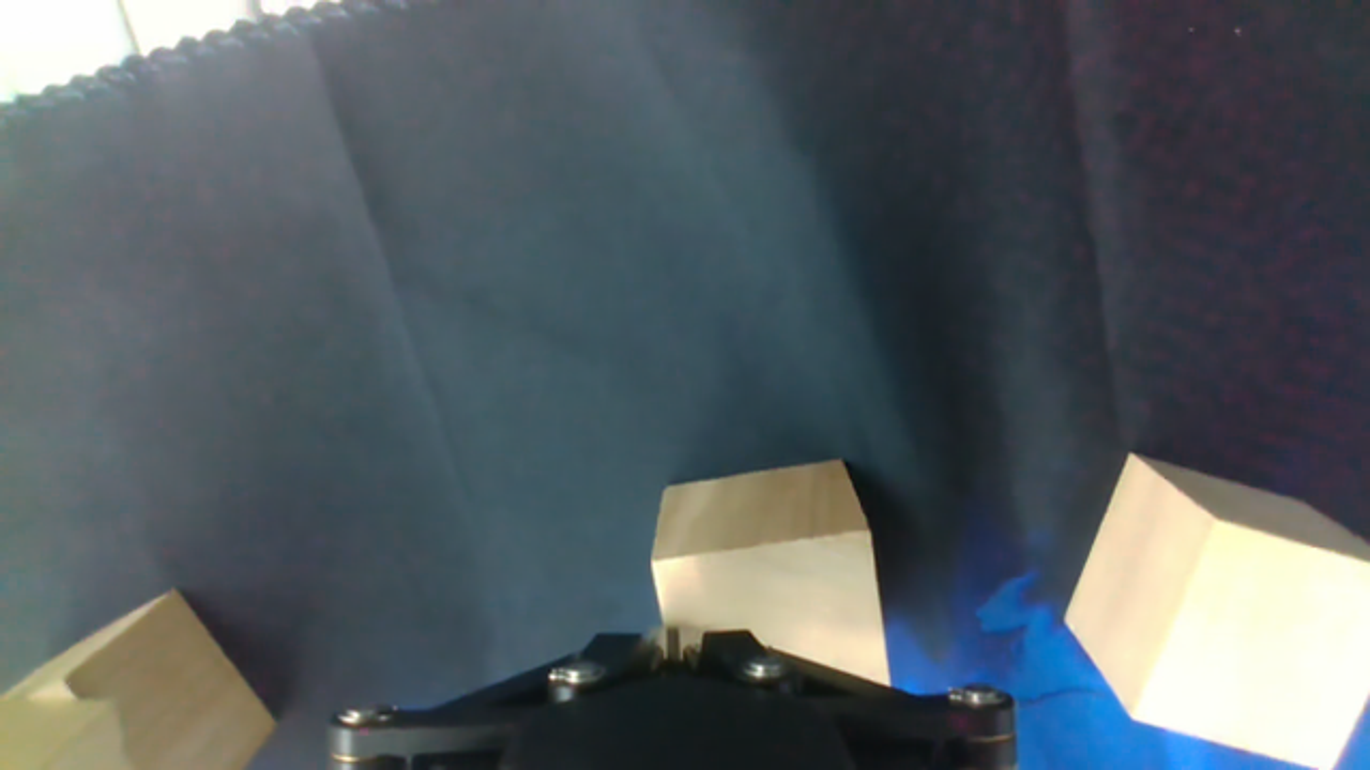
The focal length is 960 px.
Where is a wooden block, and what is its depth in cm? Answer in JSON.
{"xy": [763, 557], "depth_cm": 25.7}
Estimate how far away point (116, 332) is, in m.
0.309
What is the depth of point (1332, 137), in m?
0.285
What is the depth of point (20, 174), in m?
0.298
